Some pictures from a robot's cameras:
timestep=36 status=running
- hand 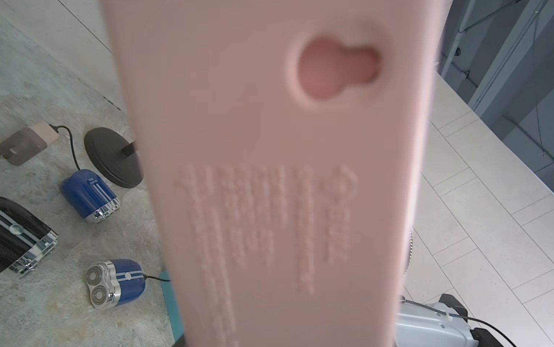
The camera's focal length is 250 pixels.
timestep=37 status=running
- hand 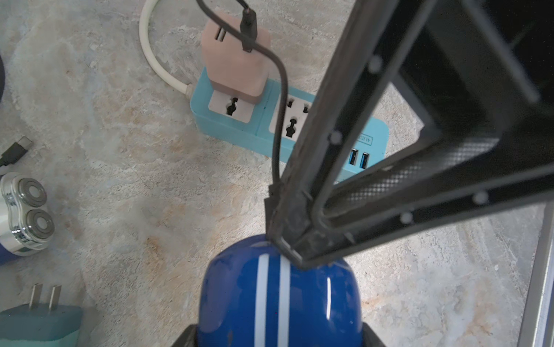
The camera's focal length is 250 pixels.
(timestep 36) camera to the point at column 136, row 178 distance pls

Looks like 18 inches.

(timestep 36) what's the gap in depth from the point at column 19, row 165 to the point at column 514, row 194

About 18 inches.

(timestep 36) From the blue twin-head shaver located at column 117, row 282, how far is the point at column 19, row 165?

Looks like 6 inches.

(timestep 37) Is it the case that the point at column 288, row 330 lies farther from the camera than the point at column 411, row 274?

nope

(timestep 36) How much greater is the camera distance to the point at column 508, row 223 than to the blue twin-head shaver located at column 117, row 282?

Roughly 16 inches farther from the camera.

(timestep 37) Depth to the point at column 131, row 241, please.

7 inches, roughly.

